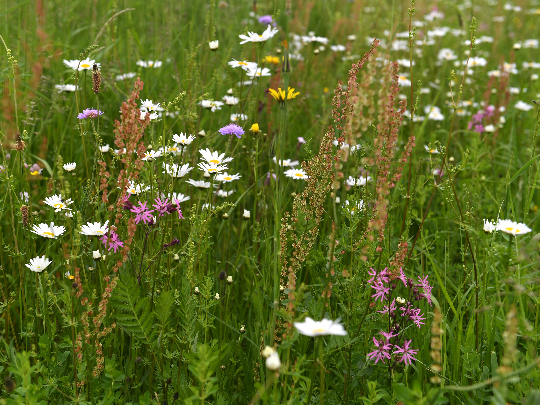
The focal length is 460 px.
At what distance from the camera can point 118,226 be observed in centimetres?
195

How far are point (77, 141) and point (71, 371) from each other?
1.93 m

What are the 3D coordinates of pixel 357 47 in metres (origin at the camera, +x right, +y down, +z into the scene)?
(0.98, -1.73, 5.10)

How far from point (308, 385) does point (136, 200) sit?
1.31m

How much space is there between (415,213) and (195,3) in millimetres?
2504

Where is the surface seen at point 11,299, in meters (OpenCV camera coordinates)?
(-1.15, 0.43, 2.05)

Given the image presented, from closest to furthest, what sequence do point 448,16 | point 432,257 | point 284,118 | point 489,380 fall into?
1. point 489,380
2. point 284,118
3. point 432,257
4. point 448,16

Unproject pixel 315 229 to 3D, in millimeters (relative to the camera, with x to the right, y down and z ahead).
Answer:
(163, 97, 1651)

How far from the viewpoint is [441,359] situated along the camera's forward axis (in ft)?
5.84

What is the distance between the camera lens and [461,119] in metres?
4.64

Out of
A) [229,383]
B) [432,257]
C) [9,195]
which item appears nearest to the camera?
[229,383]

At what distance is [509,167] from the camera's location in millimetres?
2271

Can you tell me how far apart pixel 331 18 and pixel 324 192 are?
3.38m

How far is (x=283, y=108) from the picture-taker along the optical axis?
148 centimetres

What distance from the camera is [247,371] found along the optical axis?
181 cm

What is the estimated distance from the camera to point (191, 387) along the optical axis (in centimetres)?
127

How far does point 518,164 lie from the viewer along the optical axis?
3.58m

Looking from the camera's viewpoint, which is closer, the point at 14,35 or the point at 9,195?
the point at 9,195

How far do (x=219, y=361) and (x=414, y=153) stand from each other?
2.64 meters

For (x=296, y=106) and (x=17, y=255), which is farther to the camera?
(x=296, y=106)

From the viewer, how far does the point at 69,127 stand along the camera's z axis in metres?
3.22

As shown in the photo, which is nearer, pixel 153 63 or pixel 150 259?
pixel 150 259

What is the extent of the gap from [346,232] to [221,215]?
0.92m
